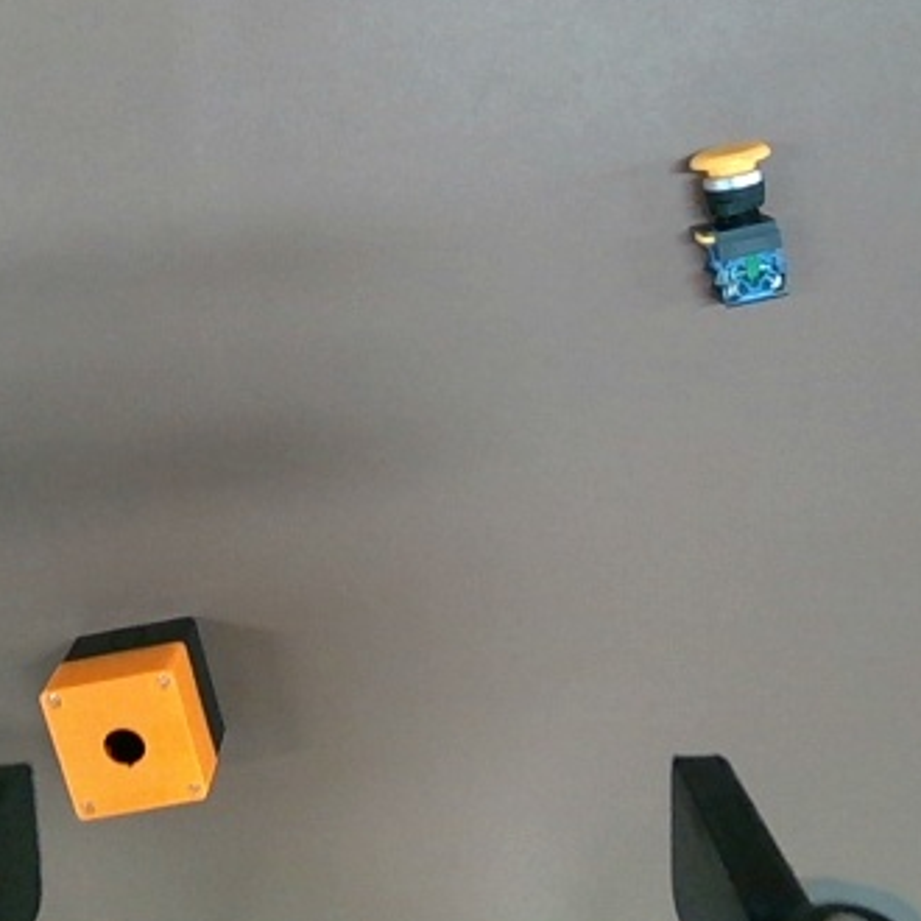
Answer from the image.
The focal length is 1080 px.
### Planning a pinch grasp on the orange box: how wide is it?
86 mm

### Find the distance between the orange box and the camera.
556 mm

